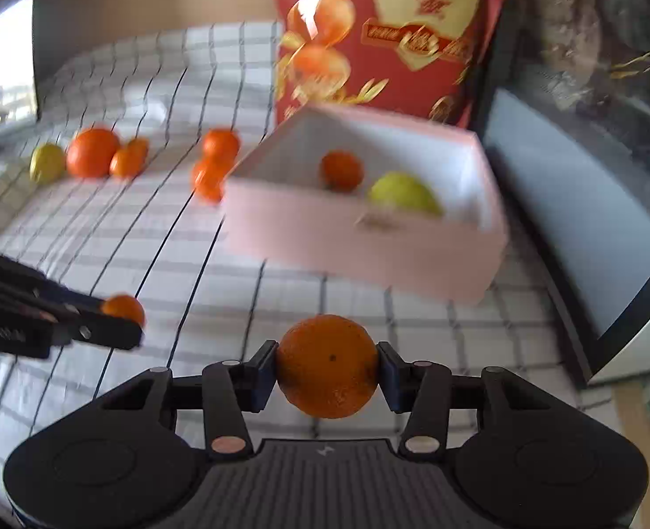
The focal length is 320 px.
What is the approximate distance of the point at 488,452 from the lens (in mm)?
50

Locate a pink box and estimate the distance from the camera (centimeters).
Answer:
[362,238], 21.8 centimeters

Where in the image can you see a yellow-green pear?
(46, 163)

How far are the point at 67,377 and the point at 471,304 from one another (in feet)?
1.002

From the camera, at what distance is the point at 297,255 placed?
0.803ft

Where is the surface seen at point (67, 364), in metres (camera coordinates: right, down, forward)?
(-0.188, 0.072, 0.178)

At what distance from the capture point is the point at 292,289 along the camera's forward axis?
0.798 ft

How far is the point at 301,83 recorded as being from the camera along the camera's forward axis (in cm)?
36.7

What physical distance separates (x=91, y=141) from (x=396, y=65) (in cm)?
37.2

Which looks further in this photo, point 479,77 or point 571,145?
point 479,77

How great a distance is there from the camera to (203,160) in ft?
0.958

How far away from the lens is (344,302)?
0.774ft

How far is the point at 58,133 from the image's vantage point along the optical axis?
15.97 inches

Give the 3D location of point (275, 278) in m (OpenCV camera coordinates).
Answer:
(-0.038, 0.011, 0.249)

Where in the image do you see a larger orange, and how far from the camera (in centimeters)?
[327, 366], 10.8 centimeters

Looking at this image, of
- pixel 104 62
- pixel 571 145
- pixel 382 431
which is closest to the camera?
pixel 382 431

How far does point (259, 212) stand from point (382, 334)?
0.119m

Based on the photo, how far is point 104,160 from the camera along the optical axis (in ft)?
1.073

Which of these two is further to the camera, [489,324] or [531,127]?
[531,127]

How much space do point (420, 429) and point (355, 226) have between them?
164 mm
